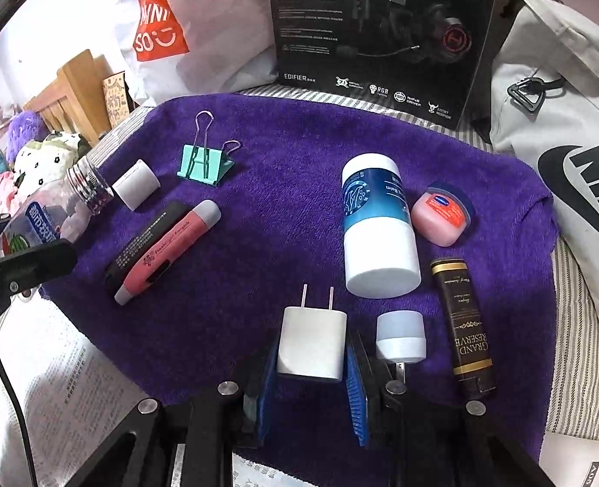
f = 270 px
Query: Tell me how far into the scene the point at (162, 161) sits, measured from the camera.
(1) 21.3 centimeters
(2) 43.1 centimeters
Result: 1
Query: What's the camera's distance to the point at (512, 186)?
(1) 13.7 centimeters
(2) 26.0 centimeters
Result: 1
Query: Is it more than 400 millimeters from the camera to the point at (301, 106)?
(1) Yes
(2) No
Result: 2
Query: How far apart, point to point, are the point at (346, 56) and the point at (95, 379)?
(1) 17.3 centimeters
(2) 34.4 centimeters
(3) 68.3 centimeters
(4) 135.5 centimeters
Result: 2
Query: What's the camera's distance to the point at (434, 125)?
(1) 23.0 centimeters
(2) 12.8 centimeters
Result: 1
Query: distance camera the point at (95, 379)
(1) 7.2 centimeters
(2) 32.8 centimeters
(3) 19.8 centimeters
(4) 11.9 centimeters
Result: 4
